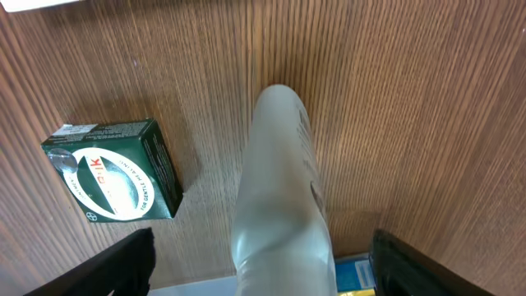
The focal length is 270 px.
What lateral correction lines the TCP up with the bottle near <279, 189>?

5 millimetres to the right

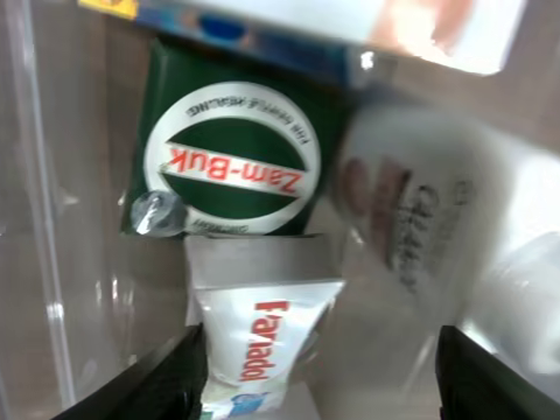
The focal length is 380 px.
What lateral correction lines the TCP up with the white bottle near <462, 233>?

33 millimetres to the right

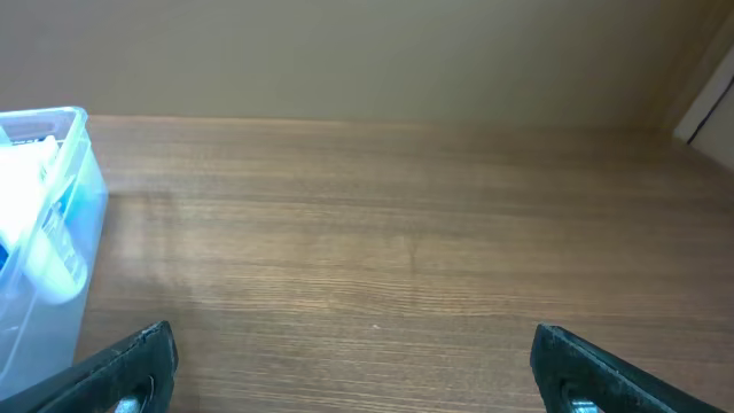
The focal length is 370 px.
What lateral correction lines the TCP up with the container near <52, 230>?

221 millimetres to the left

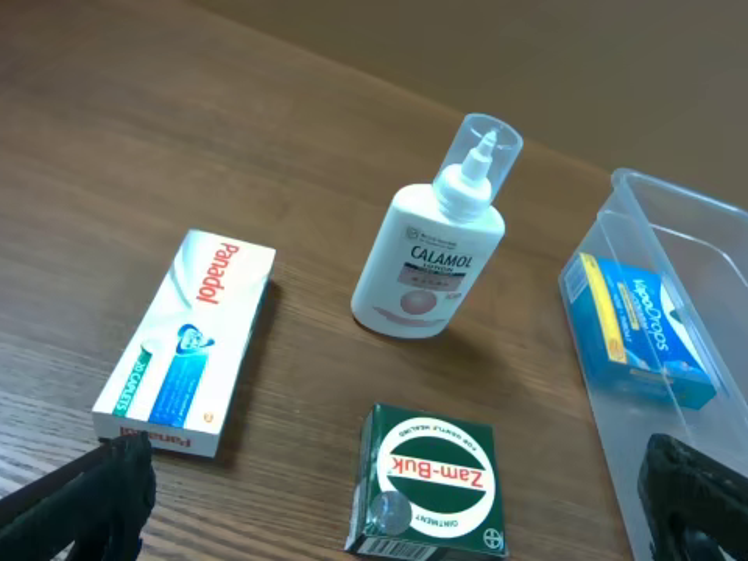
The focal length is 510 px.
What lateral correction lines the TCP up with the small dark green Zam-Buk box near <427, 479>?

13 millimetres to the right

